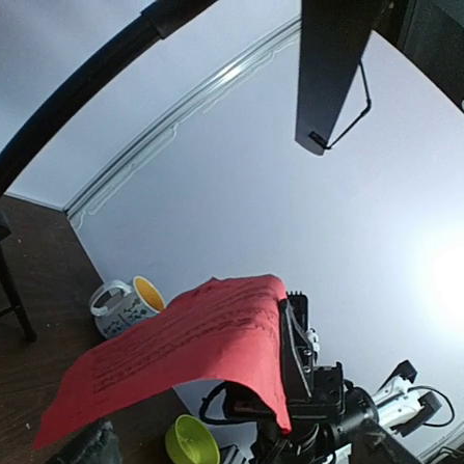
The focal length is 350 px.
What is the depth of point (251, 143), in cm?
79.4
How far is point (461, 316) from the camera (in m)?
0.650
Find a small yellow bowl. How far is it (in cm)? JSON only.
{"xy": [197, 444], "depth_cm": 59.2}
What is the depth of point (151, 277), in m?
0.827
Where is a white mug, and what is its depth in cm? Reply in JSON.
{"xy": [125, 303], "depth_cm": 61.2}
